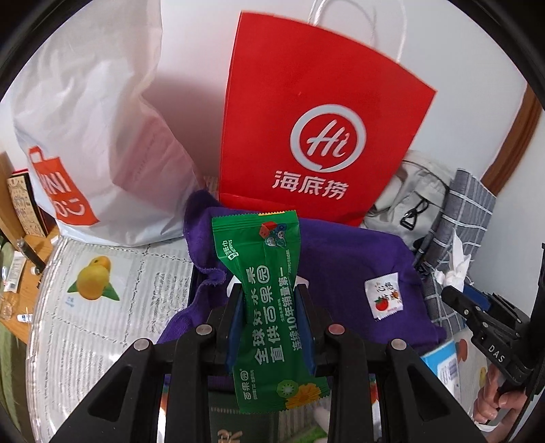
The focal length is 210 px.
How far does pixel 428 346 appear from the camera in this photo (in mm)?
205

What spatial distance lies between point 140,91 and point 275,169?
0.550ft

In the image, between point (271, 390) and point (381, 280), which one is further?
point (381, 280)

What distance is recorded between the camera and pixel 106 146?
4.23 inches

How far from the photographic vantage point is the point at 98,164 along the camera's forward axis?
0.113 m

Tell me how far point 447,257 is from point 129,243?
0.506 meters

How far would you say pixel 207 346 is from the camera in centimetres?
7.0

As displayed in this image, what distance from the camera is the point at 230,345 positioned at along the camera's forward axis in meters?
0.072

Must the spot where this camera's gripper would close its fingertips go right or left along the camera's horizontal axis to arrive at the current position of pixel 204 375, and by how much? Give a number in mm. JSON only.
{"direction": "left", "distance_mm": 22}

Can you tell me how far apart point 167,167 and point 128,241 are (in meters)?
0.103

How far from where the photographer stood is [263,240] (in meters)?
0.124

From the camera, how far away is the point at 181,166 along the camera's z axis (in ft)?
0.705

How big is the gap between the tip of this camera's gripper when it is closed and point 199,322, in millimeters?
96

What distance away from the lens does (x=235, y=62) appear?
0.136m

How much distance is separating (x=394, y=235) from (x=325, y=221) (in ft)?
0.464

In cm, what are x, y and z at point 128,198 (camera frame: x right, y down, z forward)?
(-12.7, -3.5, 15.6)

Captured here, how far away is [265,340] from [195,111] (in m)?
0.314

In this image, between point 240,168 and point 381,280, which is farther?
point 381,280

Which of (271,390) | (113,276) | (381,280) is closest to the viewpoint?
(271,390)

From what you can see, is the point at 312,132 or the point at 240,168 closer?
the point at 312,132

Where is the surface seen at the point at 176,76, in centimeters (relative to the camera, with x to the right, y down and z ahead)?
(-13.3, -23.3, 21.5)

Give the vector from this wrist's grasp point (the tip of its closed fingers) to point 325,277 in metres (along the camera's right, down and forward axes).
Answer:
(0.078, 0.021, 0.147)

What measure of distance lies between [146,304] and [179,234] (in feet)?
0.327

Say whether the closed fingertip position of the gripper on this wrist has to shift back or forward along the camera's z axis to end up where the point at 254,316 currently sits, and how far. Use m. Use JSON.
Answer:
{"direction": "back", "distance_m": 0.022}

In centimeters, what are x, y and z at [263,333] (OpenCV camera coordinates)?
(-0.3, 5.2, 10.4)

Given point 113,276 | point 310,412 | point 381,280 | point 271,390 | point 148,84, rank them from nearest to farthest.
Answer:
point 271,390 < point 148,84 < point 310,412 < point 113,276 < point 381,280

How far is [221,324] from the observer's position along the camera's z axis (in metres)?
0.080
